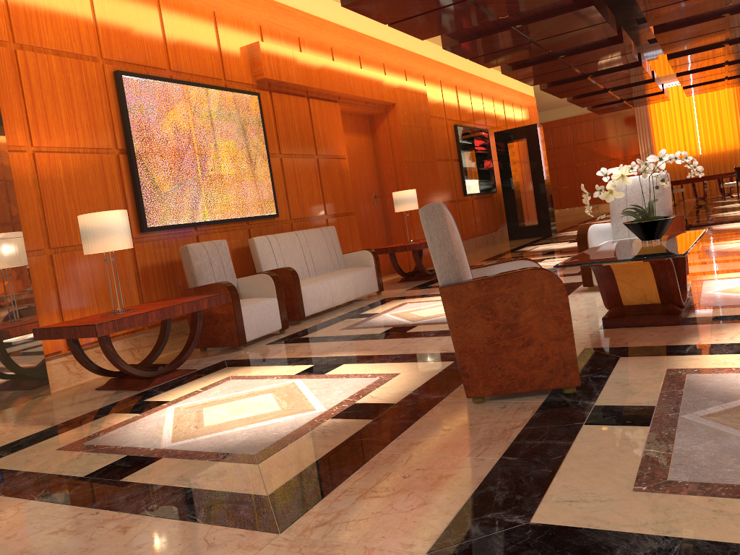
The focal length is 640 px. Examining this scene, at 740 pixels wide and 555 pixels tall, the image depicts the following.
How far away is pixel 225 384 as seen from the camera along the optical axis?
4223 mm

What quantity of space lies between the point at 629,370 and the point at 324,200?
5.77 m

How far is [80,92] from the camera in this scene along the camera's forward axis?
5.39m

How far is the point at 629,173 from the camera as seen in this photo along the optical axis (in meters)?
23.0

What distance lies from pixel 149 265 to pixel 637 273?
410 cm

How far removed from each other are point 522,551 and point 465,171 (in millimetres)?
11711

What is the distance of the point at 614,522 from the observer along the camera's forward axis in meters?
1.76

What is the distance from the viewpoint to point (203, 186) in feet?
21.2

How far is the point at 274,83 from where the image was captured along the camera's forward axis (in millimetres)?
7717

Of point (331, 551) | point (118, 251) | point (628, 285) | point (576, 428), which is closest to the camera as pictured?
point (331, 551)

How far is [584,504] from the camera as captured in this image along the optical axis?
1.90 meters

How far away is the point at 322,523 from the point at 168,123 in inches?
195

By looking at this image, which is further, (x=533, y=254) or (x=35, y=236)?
(x=533, y=254)

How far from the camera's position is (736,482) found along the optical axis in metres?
1.89

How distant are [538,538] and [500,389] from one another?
3.97ft

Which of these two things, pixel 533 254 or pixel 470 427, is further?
pixel 533 254

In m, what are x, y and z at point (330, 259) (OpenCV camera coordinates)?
(-0.48, 0.09, 7.75)

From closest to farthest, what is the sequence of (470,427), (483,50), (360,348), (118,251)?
(470,427), (360,348), (118,251), (483,50)

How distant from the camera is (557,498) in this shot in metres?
1.96

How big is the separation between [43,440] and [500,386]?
8.21ft

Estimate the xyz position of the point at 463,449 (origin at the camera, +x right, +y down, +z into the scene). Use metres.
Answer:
(0.36, 0.76, 2.46)

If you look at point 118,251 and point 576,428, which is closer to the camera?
point 576,428

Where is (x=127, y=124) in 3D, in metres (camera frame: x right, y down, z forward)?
(-2.16, -1.13, 5.70)
